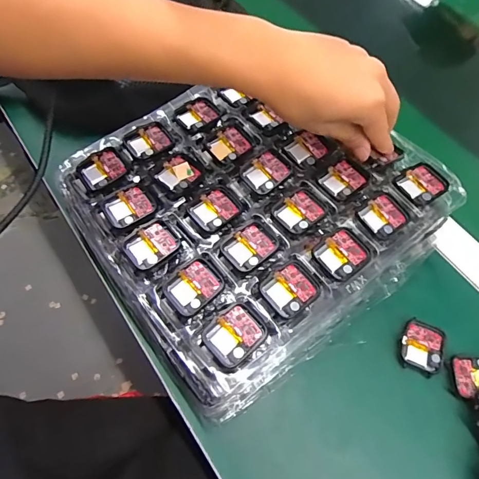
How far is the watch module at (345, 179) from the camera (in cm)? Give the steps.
Opposite edges: (328, 193), (357, 167)
Real size ≈ 3.6 cm
Apparent size = √((357 − 328)² + (193 − 167)²) = 39 px
Focal length ≈ 390 px
Depth = focal length × real size ÷ apparent size = 390 × 3.6 ÷ 39 = 36.0 cm
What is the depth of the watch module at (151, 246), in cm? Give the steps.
Opposite edges: (130, 259), (170, 231)
Real size ≈ 4.1 cm
Apparent size = √((170 − 130)² + (259 − 231)²) = 49 px
Depth = focal length × real size ÷ apparent size = 390 × 4.1 ÷ 49 = 32.6 cm
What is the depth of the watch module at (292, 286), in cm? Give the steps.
Opposite edges: (271, 305), (308, 274)
Real size ≈ 3.8 cm
Apparent size = √((308 − 271)² + (305 − 274)²) = 48 px
Depth = focal length × real size ÷ apparent size = 390 × 3.8 ÷ 48 = 30.9 cm
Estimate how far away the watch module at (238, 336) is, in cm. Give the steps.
Opposite edges: (213, 354), (254, 317)
Real size ≈ 4.2 cm
Apparent size = √((254 − 213)² + (354 − 317)²) = 55 px
Depth = focal length × real size ÷ apparent size = 390 × 4.2 ÷ 55 = 29.8 cm
